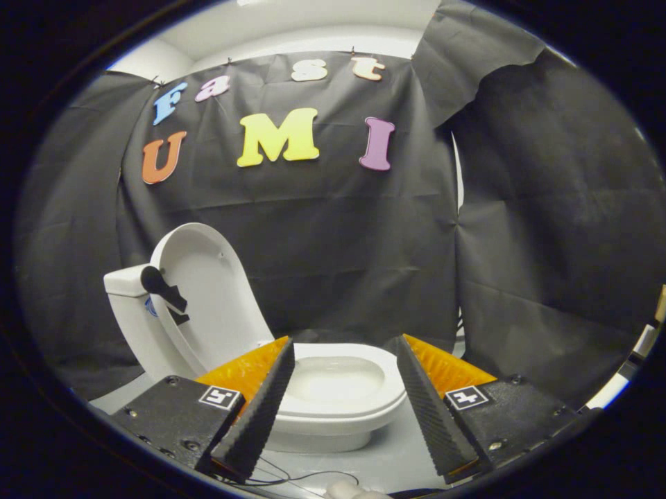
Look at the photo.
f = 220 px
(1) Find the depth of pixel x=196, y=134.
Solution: 90.0 cm
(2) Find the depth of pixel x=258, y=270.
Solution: 106.7 cm
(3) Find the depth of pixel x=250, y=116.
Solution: 89.1 cm
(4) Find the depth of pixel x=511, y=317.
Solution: 51.7 cm
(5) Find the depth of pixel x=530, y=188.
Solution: 43.1 cm
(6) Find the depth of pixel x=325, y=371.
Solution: 52.3 cm
